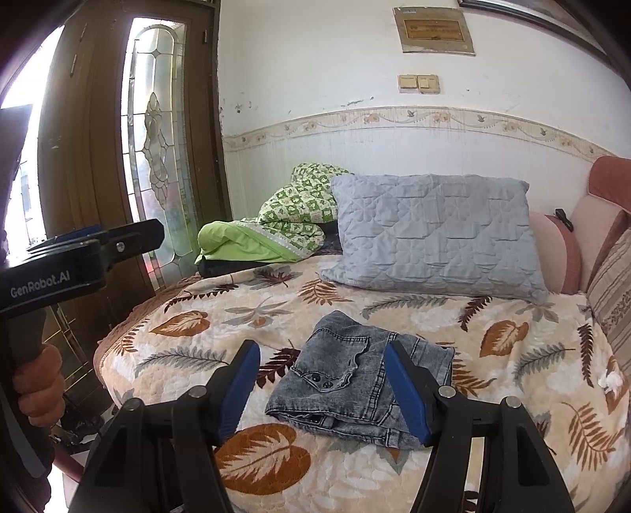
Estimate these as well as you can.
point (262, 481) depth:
22.5 centimeters
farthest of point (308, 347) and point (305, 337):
point (305, 337)
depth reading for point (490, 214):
54.0 centimeters
